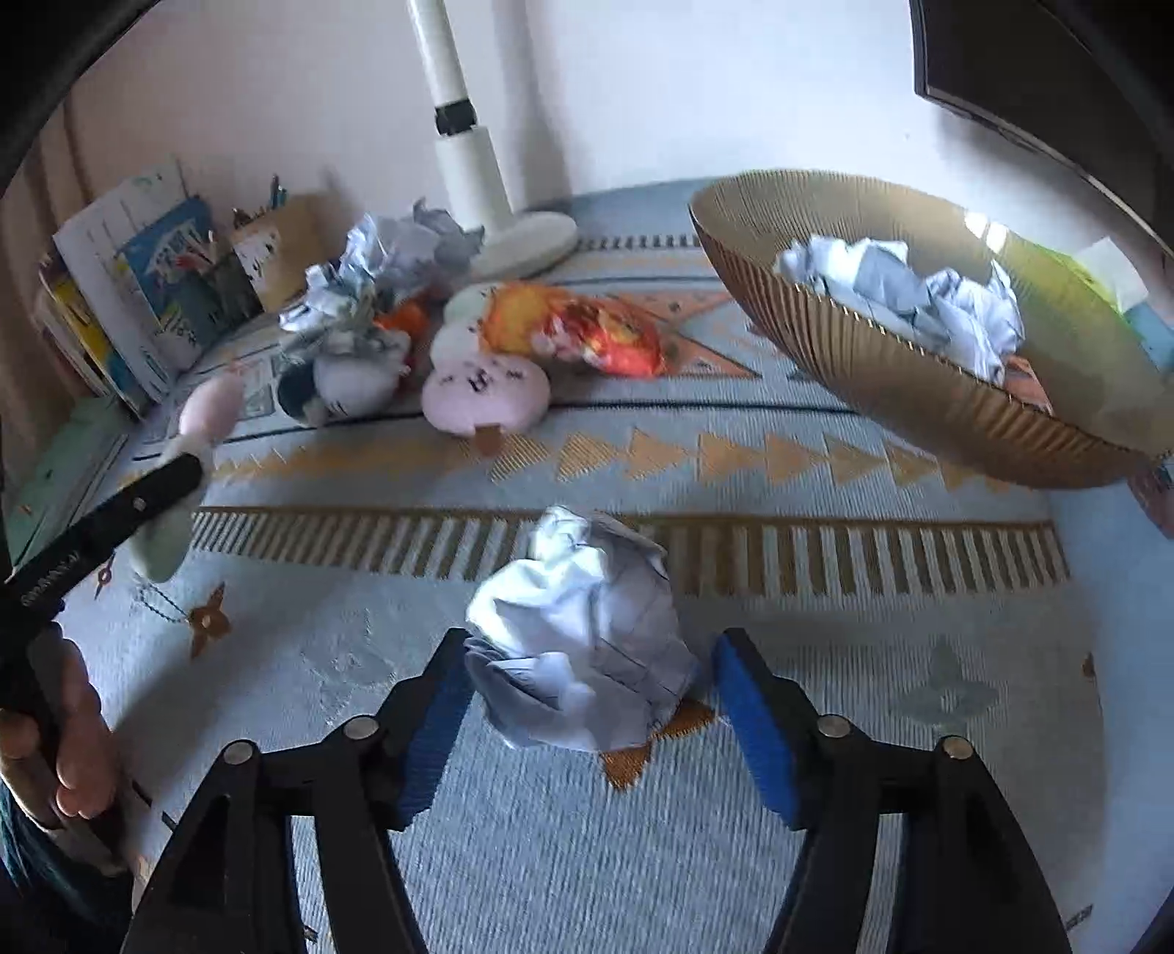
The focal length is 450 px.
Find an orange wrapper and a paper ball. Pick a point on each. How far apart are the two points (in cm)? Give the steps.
Orange wrapper: pixel (580, 331), depth ≈ 18.9 cm
Paper ball: pixel (580, 632), depth ≈ 9.9 cm
Difference in the image plane ≈ 10.8 cm
Depth difference = 18.9 − 9.9 = 9.0 cm
Total distance = √(difference in the image plane² + depth difference²) = √(10.8² + 9.0²) = 14.1 cm
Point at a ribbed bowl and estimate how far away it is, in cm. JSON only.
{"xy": [881, 368], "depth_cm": 10.5}
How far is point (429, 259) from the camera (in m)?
0.227
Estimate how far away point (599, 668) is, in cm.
9.9
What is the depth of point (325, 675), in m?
0.139
